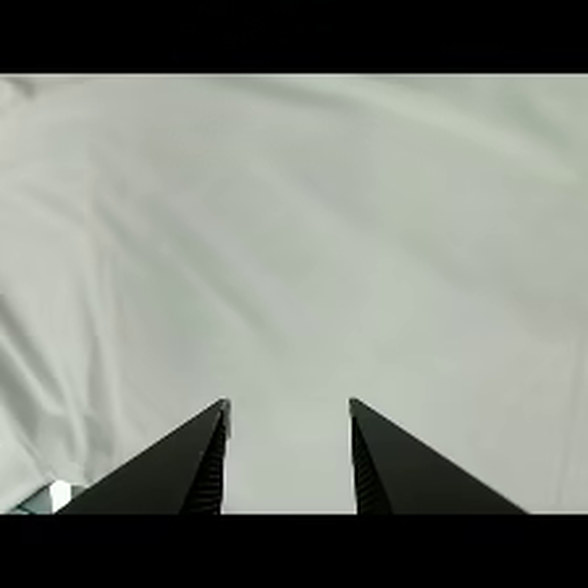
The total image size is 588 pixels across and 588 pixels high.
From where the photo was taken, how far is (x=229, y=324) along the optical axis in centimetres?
41.9

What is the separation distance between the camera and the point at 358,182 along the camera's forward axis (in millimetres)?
348

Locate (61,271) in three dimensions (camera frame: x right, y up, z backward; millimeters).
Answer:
(-157, 45, -489)

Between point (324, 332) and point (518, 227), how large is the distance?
0.129 metres

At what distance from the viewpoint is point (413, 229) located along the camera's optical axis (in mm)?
338

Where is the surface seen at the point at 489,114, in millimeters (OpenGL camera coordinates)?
(118, 107, -303)

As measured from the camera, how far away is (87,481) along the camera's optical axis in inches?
21.01

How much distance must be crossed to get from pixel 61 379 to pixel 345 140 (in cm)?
31.7

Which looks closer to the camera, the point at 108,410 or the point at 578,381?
the point at 578,381

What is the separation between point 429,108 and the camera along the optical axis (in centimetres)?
31.8

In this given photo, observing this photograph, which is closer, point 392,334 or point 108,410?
point 392,334

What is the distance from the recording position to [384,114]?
13.01 inches

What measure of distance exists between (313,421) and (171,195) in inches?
7.20

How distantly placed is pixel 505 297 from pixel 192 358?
0.724 feet

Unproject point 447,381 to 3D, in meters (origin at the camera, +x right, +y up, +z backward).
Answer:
(0.112, -0.032, -0.350)

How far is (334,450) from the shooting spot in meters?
0.402

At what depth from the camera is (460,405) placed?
0.350 meters

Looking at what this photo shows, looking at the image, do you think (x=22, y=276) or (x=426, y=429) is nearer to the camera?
(x=426, y=429)

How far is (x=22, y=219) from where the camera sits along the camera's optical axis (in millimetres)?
495

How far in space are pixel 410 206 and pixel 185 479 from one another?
256 millimetres

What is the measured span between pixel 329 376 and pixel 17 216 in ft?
0.964
